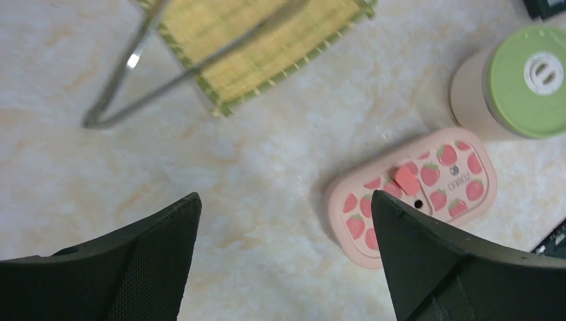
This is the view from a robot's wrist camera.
Along the tool axis, the pink strawberry-print container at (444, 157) sits beyond the tool tip by 11.8cm.
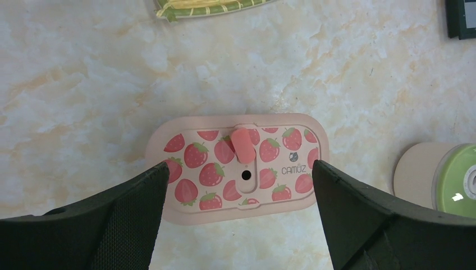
Along the tool axis, the pink strawberry-print container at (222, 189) sits beyond the tool tip by 2.9cm.
